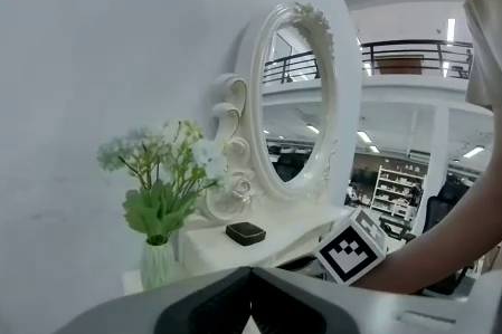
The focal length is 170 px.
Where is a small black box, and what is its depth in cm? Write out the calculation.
Pixel: (244, 234)
Edge pixels: (226, 234), (265, 234)
Span in pixels = 265 − 226 = 39 px
Actual span ≈ 8.2 cm
Depth = focal length × actual span / span in pixels = 170 × 8.2 / 39 = 35.7 cm
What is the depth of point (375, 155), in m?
4.602
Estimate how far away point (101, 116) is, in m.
0.223
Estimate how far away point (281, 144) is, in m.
0.554
